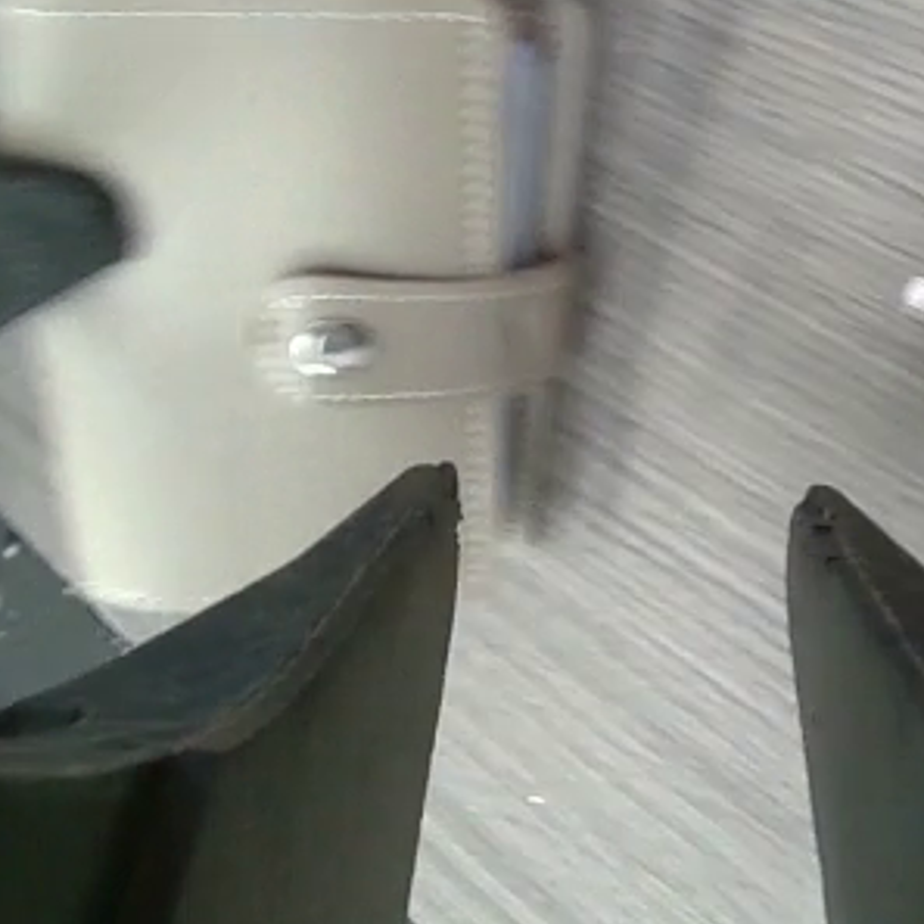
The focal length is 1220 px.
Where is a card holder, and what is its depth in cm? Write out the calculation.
Location: (340, 157)
Edge pixels: (62, 299), (569, 311)
Span in pixels = √((569 − 62)² + (311 − 299)²) = 507 px
Physical span ≈ 7.5 cm
Depth = focal length × physical span / span in pixels = 1220 × 7.5 / 507 = 18.0 cm
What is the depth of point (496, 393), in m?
0.191
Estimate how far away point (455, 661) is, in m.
0.249
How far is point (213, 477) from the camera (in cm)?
19.1
